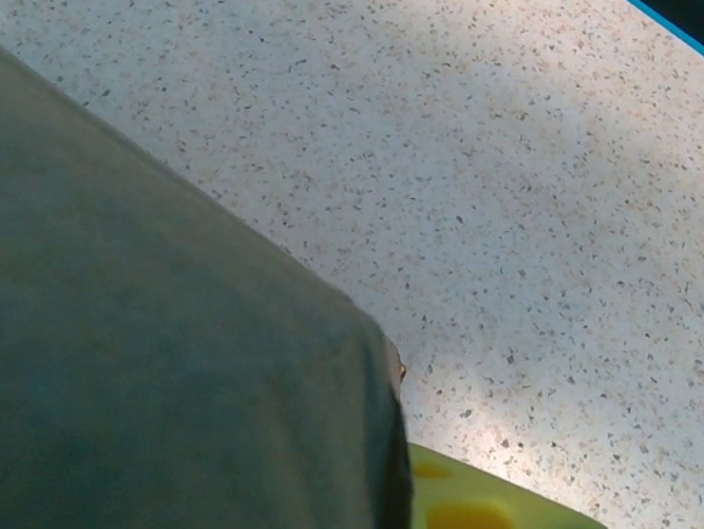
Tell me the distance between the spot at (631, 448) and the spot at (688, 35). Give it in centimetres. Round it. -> ~25 cm
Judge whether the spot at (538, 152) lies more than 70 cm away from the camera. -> no
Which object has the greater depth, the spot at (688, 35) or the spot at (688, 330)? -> the spot at (688, 35)
